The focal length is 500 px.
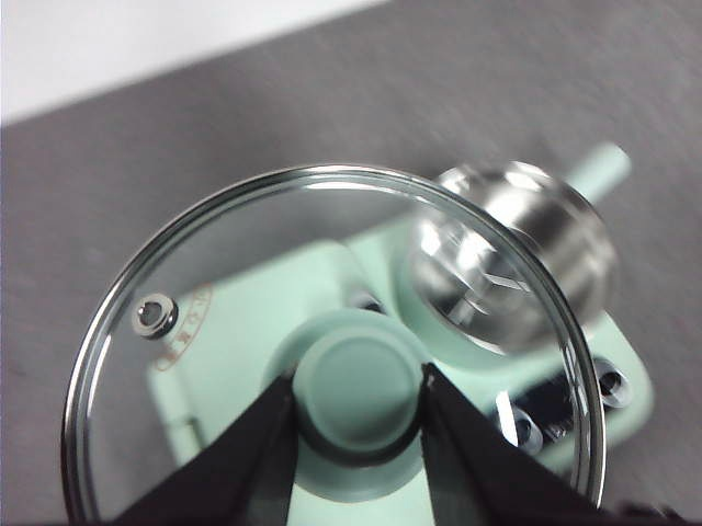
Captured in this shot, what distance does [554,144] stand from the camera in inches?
22.97

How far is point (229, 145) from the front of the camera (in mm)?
555

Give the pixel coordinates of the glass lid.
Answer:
[221, 297]

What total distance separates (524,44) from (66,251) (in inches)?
23.12

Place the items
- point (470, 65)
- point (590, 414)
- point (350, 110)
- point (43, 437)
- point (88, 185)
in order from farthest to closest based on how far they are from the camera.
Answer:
point (470, 65) → point (350, 110) → point (88, 185) → point (43, 437) → point (590, 414)

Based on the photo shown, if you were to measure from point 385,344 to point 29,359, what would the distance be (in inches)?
18.32

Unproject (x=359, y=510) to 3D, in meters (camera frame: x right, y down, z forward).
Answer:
(0.000, 0.172, 0.349)

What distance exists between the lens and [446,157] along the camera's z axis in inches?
22.32

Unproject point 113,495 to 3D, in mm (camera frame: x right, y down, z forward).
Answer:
(-206, 195, 420)

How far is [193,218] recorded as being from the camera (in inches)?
6.23

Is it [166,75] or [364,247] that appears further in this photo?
[166,75]

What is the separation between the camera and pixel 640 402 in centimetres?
42.1

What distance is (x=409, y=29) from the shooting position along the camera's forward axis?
0.639 m

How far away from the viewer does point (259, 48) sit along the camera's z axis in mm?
612

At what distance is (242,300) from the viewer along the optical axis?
0.401 metres

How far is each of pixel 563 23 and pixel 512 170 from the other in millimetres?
393

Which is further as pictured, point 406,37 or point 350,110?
point 406,37

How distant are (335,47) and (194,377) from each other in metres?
0.439
